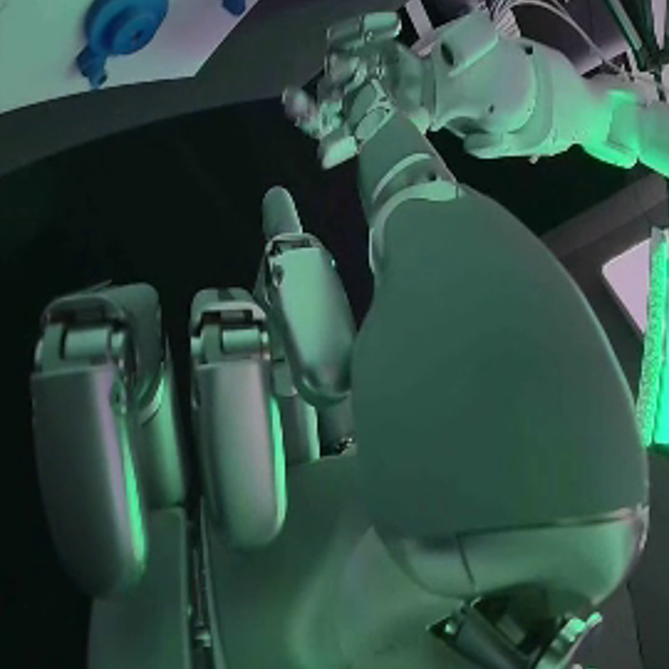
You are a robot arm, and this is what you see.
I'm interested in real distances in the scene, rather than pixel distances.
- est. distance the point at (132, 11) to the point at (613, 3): 767 mm
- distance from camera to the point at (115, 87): 239 mm
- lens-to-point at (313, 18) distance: 381 mm
